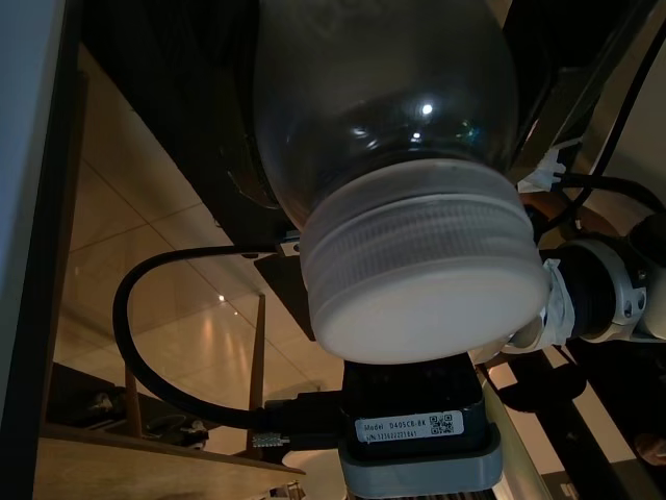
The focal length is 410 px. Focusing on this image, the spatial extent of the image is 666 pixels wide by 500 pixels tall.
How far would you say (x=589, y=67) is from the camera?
0.063 metres

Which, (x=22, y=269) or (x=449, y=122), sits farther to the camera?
(x=22, y=269)

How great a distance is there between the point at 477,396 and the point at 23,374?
0.833ft

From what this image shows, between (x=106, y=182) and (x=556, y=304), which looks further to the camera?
(x=106, y=182)

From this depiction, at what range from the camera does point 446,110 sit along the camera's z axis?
0.064 metres

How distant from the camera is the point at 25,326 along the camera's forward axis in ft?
0.829

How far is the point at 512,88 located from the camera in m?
0.070

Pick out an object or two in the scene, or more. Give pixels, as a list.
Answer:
- white lid [416, 271]

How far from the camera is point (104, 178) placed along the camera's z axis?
3.046 feet

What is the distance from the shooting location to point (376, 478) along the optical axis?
0.395 feet

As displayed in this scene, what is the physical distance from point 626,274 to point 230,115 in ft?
0.876

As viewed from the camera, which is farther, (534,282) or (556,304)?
(556,304)

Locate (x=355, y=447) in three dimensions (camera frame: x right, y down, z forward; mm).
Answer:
(7, 55, 123)

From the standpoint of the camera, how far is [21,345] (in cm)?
24.5

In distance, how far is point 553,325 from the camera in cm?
24.8

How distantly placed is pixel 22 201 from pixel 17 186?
0.014m

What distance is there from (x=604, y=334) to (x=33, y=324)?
14.18 inches

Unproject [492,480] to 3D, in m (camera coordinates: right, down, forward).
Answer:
(0.047, 0.065, 0.121)
